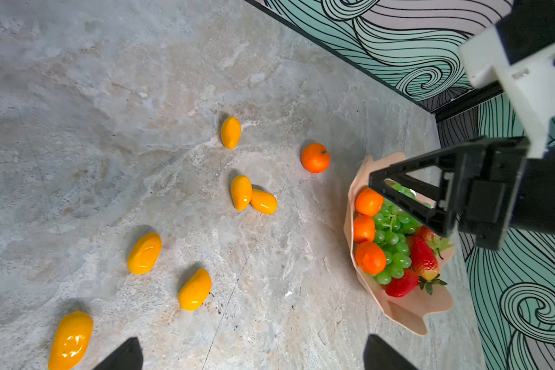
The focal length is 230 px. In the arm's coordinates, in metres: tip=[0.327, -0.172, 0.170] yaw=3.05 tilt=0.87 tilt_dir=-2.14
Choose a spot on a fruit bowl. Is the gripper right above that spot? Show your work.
Fruit bowl: pixel (408, 309)
Going straight down, the gripper lands at: (175, 309)
Offset right in the picture ≈ 0.324 m
Offset up in the picture ≈ -0.011 m
Picture right, in the arm's axes = (cos(yaw), sin(yaw)) = (cos(3.05), sin(3.05)) = (-0.996, 0.091)
Picture up, in the arm's axes = (-sin(yaw), cos(yaw)) = (-0.091, -0.996)
Move = offset right · picture right + offset up · picture up = 0.324 · (-0.996, 0.091) + (-0.011) · (-0.091, -0.996) = (-0.322, 0.040) m
Goal = tip + move = (0.327, -0.172) + (-0.322, 0.040) = (0.005, -0.132) m
Length of the move = √((-0.322)² + 0.040²) = 0.324 m
Lined up (within 0.02 m)? 0.324 ≥ 0.02, so no
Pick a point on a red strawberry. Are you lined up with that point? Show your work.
Red strawberry: pixel (401, 286)
Going straight down, the gripper lands at: (175, 309)
Offset right in the picture ≈ 0.305 m
Offset up in the picture ≈ 0.019 m
Picture right, in the arm's axes = (cos(yaw), sin(yaw)) = (cos(3.05), sin(3.05)) = (-0.996, 0.091)
Picture up, in the arm's axes = (-sin(yaw), cos(yaw)) = (-0.091, -0.996)
Move = offset right · picture right + offset up · picture up = 0.305 · (-0.996, 0.091) + 0.019 · (-0.091, -0.996) = (-0.306, 0.009) m
Goal = tip + move = (0.327, -0.172) + (-0.306, 0.009) = (0.021, -0.163) m
Length of the move = √((-0.306)² + 0.009²) = 0.306 m
Lined up (within 0.02 m)? 0.306 ≥ 0.02, so no
